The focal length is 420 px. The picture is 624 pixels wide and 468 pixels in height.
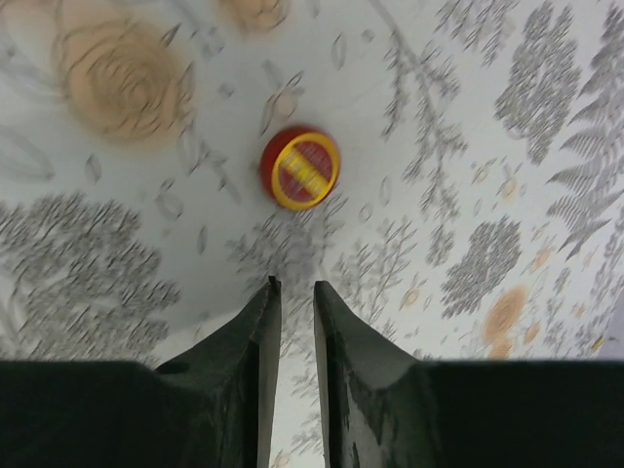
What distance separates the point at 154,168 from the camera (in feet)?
0.362

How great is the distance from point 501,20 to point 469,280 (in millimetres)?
124

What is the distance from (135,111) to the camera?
0.335ft

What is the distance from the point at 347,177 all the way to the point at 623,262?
1.063 ft

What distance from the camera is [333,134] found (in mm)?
138

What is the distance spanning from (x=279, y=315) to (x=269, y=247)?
2.7 cm

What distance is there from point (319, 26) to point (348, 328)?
84 millimetres

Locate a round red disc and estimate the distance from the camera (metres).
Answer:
(300, 168), 0.129 metres

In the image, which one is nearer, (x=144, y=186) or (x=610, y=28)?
(x=144, y=186)

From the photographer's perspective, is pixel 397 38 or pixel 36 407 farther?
pixel 397 38

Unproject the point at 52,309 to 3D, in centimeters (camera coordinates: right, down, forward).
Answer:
(-7.0, 2.0, 11.0)

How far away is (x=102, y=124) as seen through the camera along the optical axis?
0.325 feet

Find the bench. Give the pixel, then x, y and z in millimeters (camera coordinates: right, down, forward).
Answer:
(505, 107), at (82, -54, 182)

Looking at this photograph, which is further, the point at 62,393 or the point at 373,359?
the point at 373,359

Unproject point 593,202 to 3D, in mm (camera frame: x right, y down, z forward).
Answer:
(178, -20, 270)

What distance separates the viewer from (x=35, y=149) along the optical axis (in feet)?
0.307

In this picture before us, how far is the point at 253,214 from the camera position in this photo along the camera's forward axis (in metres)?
0.133

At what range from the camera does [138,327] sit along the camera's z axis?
127mm

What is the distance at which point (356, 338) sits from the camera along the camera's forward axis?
9.1 cm
